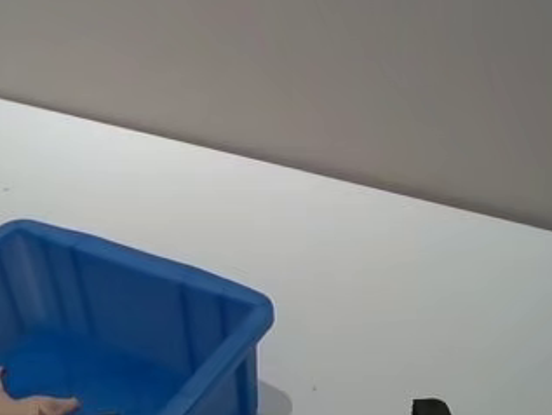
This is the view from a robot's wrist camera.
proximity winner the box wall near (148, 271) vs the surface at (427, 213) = box wall near (148, 271)
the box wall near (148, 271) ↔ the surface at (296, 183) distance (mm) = 236
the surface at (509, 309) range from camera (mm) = 427
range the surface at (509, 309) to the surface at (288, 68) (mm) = 254
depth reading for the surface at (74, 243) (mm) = 376
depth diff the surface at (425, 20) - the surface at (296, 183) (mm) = -86
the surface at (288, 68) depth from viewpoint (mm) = 556
